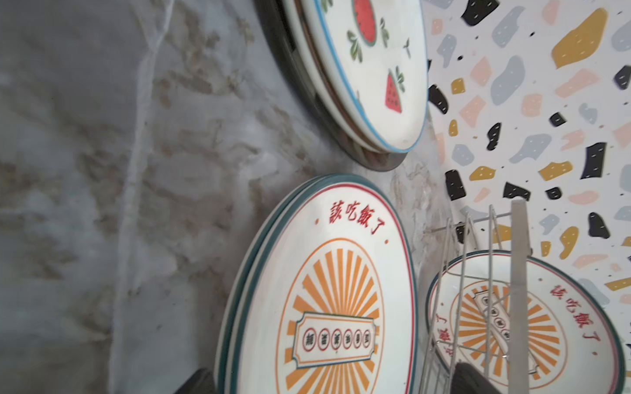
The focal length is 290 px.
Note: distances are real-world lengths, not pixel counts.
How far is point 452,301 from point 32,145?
0.361m

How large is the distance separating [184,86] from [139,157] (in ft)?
0.129

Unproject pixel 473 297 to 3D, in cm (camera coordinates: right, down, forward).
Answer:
(18.5, 11.1, 32.6)

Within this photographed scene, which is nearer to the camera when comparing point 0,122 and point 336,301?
point 0,122

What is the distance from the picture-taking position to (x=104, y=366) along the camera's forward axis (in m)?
0.106

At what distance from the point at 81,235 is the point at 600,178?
59.1 centimetres

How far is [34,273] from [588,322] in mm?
427

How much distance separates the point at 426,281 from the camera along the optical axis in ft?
1.234

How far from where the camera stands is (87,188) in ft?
0.360

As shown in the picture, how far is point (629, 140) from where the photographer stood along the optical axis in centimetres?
37.7

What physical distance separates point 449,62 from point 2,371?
0.519m

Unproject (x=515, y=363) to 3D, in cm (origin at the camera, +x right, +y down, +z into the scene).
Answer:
(16.0, 12.5, 21.6)

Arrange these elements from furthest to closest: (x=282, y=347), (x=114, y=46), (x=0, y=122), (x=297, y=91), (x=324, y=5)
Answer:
1. (x=297, y=91)
2. (x=324, y=5)
3. (x=282, y=347)
4. (x=114, y=46)
5. (x=0, y=122)

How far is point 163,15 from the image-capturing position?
13.9cm

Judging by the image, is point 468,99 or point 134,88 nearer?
point 134,88

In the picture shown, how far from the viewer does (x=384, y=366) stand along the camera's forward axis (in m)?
0.226

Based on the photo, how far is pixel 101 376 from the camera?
0.345 feet

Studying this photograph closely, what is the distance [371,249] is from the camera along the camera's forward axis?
0.228 m

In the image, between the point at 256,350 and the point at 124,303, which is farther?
the point at 256,350

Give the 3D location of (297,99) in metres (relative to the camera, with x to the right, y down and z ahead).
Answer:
(-0.011, -0.061, 0.205)

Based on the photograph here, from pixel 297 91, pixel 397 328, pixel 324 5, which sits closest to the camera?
pixel 324 5

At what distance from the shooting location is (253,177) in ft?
0.550

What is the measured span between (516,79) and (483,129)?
0.077 m
